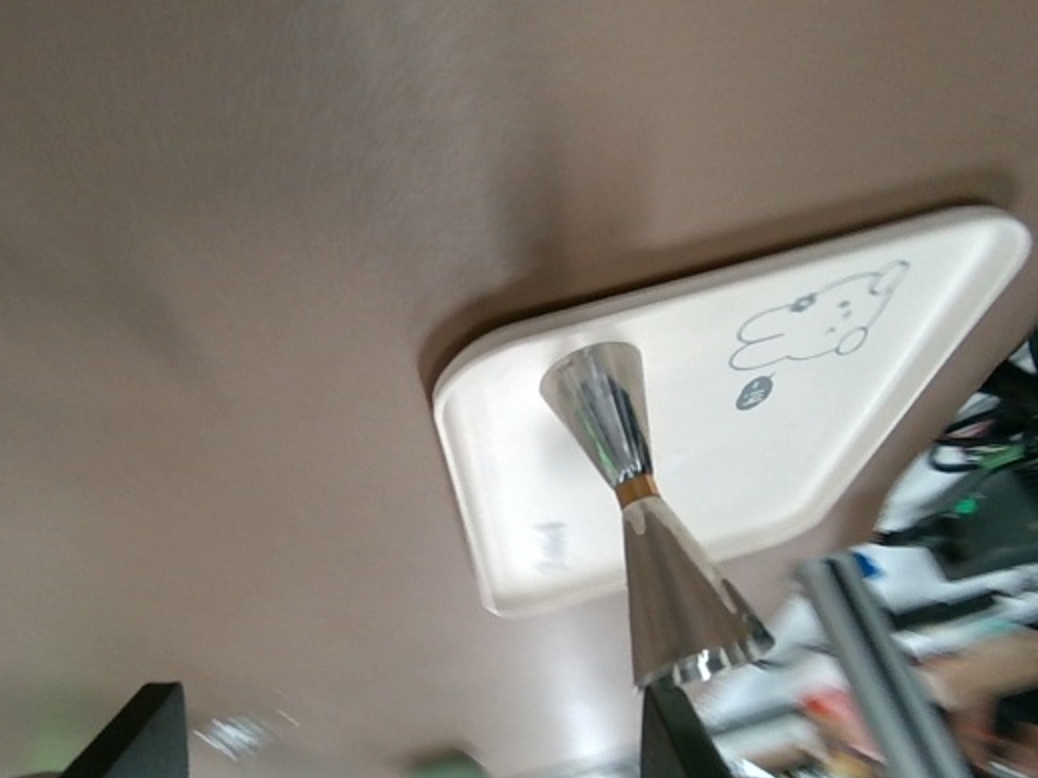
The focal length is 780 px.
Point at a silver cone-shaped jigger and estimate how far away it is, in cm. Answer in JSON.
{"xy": [693, 629], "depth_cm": 23.3}
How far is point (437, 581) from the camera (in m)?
0.466
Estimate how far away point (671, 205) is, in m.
0.228
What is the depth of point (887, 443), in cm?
44.5
